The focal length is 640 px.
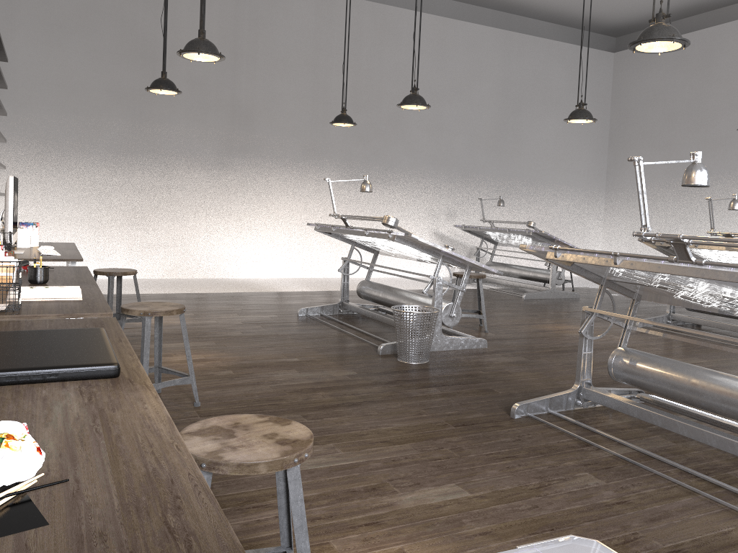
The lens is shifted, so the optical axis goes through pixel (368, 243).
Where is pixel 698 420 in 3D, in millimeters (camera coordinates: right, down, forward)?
(1791, 966, 3467)

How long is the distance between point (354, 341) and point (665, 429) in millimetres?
2484

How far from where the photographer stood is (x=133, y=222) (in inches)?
341

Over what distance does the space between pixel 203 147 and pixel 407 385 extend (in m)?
6.12

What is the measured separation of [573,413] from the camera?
349 cm

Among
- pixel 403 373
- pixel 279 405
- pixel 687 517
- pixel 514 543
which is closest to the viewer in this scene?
pixel 514 543

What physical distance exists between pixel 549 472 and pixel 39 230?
7483 millimetres

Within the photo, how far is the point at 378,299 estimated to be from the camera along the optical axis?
601 cm

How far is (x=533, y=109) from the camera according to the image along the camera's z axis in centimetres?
1159

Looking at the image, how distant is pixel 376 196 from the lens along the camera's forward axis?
10.3m

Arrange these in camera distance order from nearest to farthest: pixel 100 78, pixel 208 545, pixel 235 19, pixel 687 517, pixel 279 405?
pixel 208 545 < pixel 687 517 < pixel 279 405 < pixel 100 78 < pixel 235 19

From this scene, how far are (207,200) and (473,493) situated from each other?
735cm

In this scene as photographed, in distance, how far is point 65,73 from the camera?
8.17m

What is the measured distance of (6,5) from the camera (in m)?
7.83

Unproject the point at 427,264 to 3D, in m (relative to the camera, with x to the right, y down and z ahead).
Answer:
(0.99, 0.36, 10.79)

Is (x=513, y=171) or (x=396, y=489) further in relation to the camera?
(x=513, y=171)

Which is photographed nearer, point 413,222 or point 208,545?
point 208,545

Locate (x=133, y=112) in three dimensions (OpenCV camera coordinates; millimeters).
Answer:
(-3156, -1752, 8559)

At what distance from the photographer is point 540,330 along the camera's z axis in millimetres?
6063

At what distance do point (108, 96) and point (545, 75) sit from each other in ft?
24.6

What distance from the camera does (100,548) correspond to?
2.33 ft

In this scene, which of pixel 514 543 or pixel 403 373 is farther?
pixel 403 373

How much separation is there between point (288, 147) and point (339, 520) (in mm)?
7847
